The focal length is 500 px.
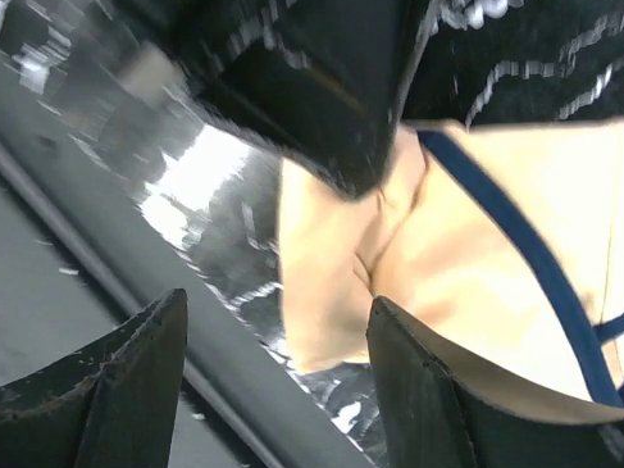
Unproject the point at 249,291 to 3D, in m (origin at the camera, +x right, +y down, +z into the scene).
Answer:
(-0.025, 0.023, 0.198)

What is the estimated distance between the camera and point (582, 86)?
6.57 inches

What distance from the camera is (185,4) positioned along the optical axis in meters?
0.078

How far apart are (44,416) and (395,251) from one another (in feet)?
0.413

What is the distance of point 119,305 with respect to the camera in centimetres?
21.3

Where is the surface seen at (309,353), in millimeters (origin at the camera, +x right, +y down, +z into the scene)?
(-1, 38, 161)

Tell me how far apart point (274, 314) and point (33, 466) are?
14.2 cm

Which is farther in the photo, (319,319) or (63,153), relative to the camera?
(63,153)

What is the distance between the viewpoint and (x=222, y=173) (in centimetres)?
19.4

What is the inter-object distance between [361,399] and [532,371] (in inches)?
2.42

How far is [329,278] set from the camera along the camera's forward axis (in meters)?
0.164

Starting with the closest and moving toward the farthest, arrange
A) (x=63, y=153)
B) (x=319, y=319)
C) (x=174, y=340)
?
(x=174, y=340), (x=319, y=319), (x=63, y=153)

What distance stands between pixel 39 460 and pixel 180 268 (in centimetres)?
14.8

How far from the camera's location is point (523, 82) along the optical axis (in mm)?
170

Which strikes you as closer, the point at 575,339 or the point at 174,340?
the point at 174,340

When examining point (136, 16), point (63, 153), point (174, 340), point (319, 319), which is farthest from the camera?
point (63, 153)

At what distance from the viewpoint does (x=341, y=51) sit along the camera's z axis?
10.8 centimetres

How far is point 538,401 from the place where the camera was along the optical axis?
0.075 meters

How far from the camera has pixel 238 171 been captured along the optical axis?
0.193 m

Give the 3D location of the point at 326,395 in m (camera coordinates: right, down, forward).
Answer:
(0.005, 0.063, 0.196)

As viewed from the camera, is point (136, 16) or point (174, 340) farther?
point (174, 340)

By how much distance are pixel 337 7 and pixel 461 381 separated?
7.2cm

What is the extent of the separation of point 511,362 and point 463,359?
0.083m
